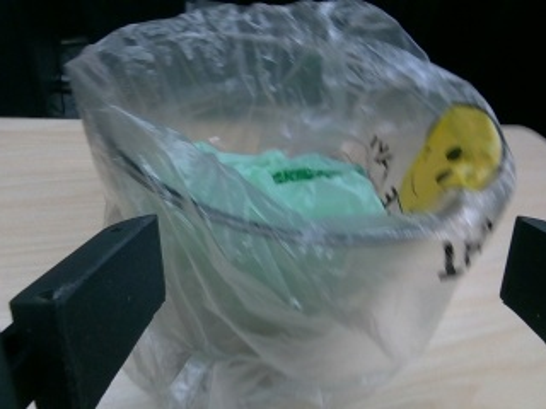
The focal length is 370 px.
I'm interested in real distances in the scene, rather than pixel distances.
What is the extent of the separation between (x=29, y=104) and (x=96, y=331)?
1.56m

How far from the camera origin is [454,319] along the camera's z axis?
29.4 centimetres

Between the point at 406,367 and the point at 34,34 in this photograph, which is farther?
the point at 34,34

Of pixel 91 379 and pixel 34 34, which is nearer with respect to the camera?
pixel 91 379

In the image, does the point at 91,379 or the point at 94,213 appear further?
the point at 94,213

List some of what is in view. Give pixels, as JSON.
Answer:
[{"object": "crumpled green bag", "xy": [302, 183]}, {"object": "clear plastic bag", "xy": [280, 212]}]

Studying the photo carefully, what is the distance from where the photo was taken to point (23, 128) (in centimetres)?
37.9

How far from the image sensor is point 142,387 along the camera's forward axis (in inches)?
8.58

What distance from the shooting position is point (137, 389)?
0.22 meters

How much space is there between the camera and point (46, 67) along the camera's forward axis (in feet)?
4.68

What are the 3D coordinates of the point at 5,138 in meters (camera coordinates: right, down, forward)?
(-0.249, -0.062, 0.364)

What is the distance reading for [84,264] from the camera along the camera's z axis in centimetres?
6.8

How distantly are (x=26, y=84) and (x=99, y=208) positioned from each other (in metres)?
1.26

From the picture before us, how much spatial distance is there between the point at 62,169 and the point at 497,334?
1.315 ft

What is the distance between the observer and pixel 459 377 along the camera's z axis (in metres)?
0.26

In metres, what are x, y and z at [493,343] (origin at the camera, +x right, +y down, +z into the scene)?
(0.177, 0.112, 0.282)

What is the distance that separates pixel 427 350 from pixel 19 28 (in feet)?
4.73

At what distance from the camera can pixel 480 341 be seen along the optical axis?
281 millimetres
